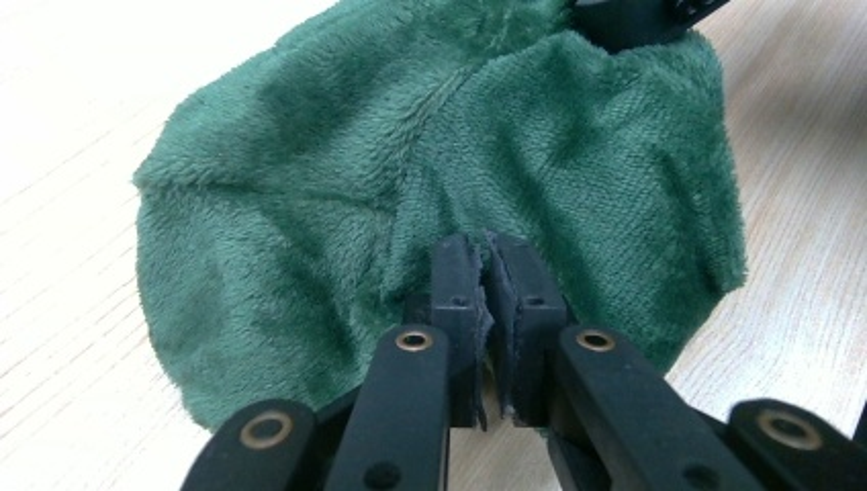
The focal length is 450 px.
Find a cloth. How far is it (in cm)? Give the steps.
Pixel: (307, 205)
Opposite edges: (138, 234), (730, 156)
Apparent size = √((730 − 138)² + (234 − 156)²) = 597 px
True size ≈ 14.8 cm
Depth = focal length × true size / apparent size = 450 × 14.8 / 597 = 11.2 cm
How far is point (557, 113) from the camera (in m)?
0.11
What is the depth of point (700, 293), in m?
0.11
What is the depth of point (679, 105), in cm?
10.6
